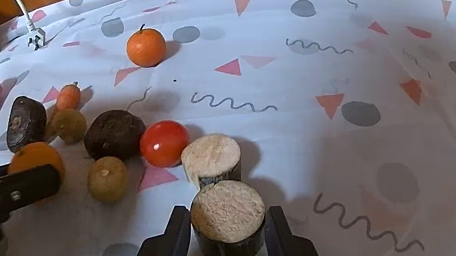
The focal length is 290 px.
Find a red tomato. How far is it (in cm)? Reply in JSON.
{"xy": [164, 139], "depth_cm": 16.8}
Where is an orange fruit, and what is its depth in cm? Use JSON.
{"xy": [146, 45], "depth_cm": 25.0}
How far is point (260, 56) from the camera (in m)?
0.261
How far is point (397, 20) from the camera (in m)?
0.293
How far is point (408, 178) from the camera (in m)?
0.152
